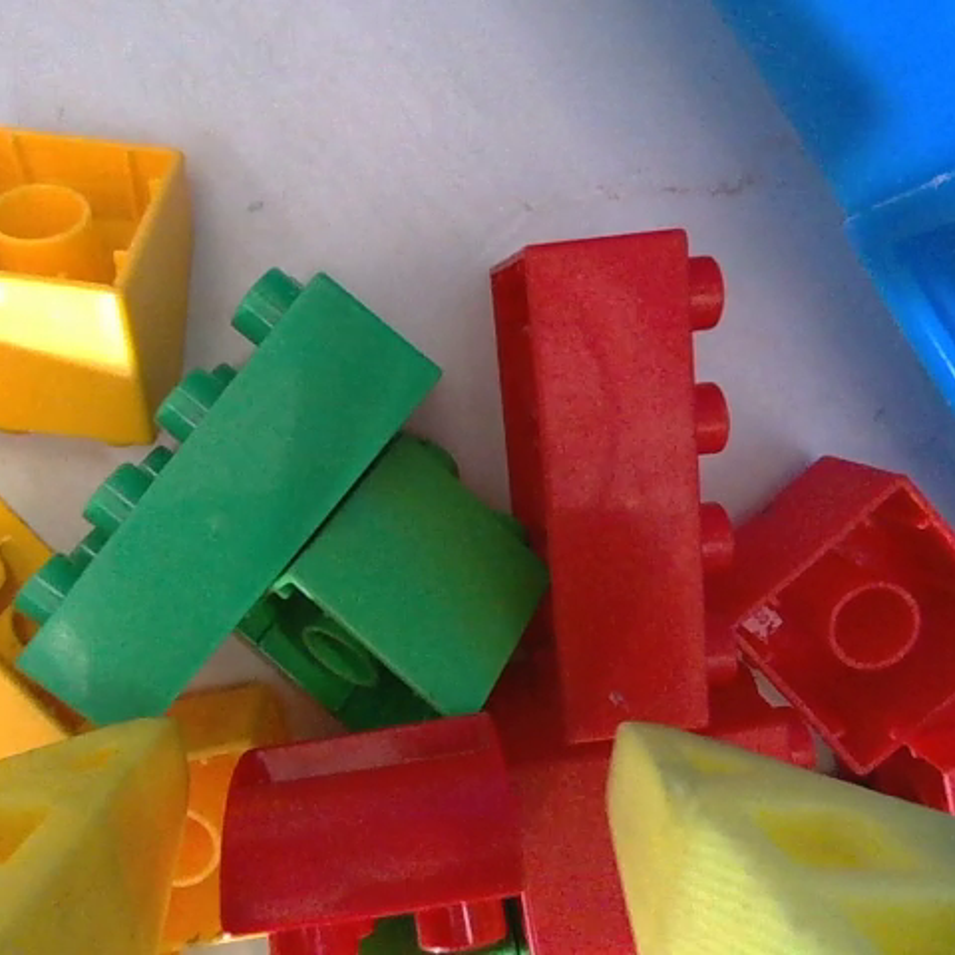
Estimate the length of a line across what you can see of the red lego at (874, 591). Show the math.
True span ≈ 3.1 cm
Edge pixels: (771, 680), (948, 529)
Apparent span = √((948 - 771)² + (680 - 529)²) = 233 px
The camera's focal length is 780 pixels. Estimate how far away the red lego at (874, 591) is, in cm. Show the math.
Depth = focal length · true span / apparent span = 780 · 3.1 / 233 = 10.4 cm
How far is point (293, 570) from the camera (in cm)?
9.7
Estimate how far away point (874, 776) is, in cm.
12.0
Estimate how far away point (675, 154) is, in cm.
11.8
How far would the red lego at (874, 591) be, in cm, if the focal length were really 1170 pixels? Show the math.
Depth = focal length · true span / apparent span = 1170 · 3.1 / 233 = 15.6 cm
